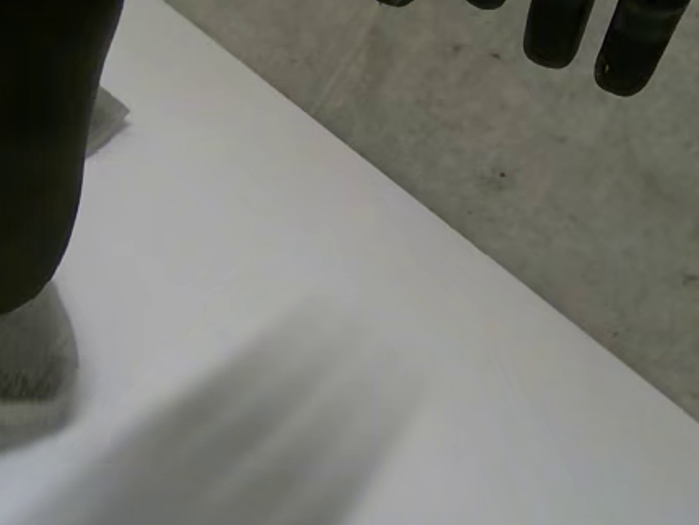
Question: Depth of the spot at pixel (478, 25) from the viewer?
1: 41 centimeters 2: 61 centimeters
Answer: 2

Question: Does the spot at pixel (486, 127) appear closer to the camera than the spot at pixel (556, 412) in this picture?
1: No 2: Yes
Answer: 1

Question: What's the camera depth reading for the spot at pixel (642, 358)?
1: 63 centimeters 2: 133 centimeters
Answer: 1

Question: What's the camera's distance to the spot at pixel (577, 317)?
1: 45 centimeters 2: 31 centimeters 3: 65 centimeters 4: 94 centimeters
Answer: 3

